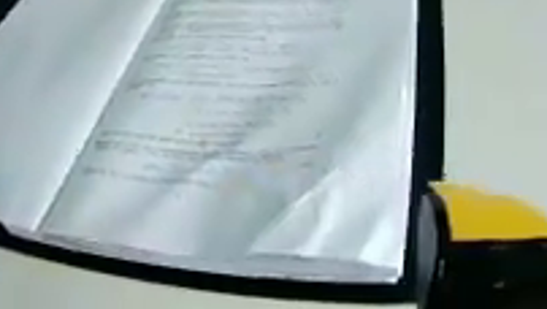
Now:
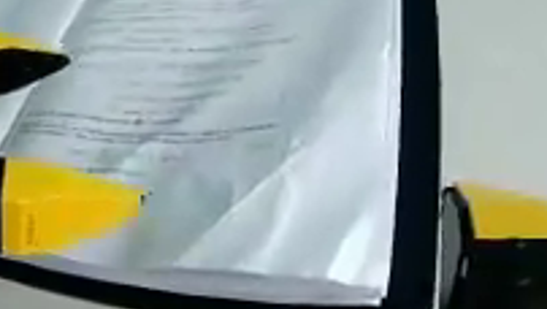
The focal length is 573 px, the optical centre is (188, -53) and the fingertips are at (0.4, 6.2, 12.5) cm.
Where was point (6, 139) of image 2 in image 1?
[83, 154]
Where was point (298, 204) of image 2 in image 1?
[339, 207]
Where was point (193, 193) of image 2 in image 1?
[254, 200]
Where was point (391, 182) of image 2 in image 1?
[406, 190]
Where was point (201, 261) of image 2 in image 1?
[265, 249]
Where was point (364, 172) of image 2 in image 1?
[388, 183]
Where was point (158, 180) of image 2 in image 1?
[223, 189]
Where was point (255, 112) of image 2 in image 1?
[300, 136]
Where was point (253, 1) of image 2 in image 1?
[294, 46]
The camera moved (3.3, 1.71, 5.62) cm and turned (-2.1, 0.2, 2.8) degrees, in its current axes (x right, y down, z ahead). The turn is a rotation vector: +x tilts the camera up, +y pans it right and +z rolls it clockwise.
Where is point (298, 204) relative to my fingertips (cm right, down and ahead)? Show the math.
Match in image 1: (339, 207)
Lens distortion: too large to triangulate
Estimated depth ~ 16.8 cm
Right of the camera ~ 3.5 cm
Down from the camera ~ 8.2 cm
Offset = (right, down, depth) - fingertips = (3.5, 8.2, 16.8) - (0.4, 6.2, 12.5) = (3.1, 2.0, 4.3) cm
Between the fingers? no
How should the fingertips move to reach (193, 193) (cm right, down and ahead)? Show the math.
Match in image 1: (254, 200)
Lens distortion: too large to triangulate
Estimated depth ~ 19.3 cm
Right of the camera ~ 0.2 cm
Down from the camera ~ 8.9 cm
Offset = (right, down, depth) - fingertips = (0.2, 8.9, 19.3) - (0.4, 6.2, 12.5) = (-0.2, 2.7, 6.8) cm
Between the fingers? no
